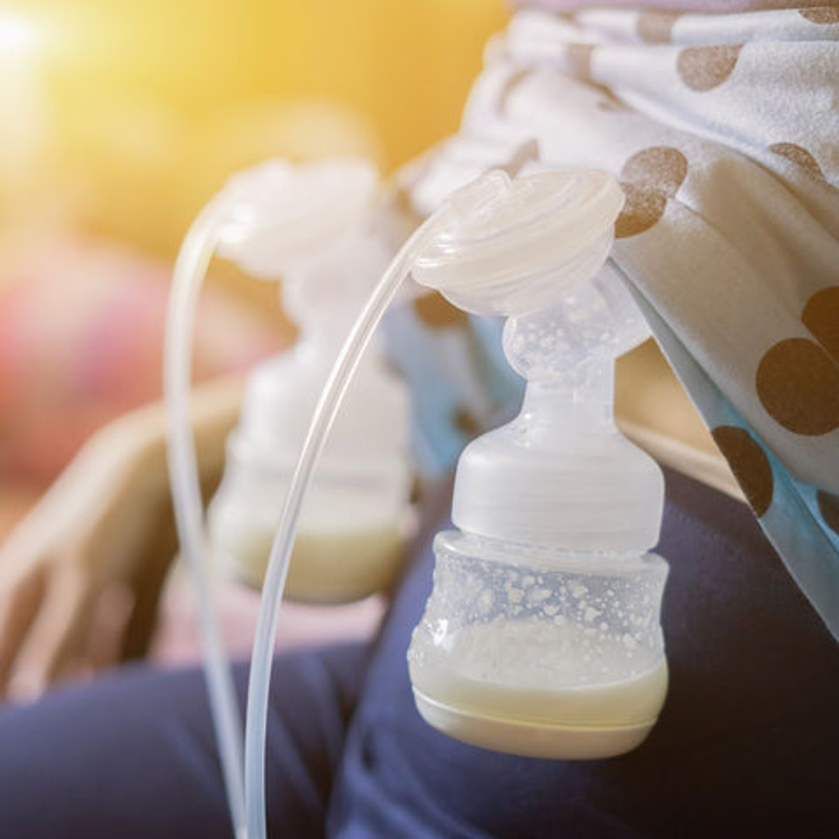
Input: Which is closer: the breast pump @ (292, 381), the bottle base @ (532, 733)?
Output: the bottle base
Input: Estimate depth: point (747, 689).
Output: 45.4 cm
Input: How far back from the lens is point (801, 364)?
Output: 42.1 cm
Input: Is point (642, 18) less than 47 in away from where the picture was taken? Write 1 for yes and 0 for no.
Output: 1
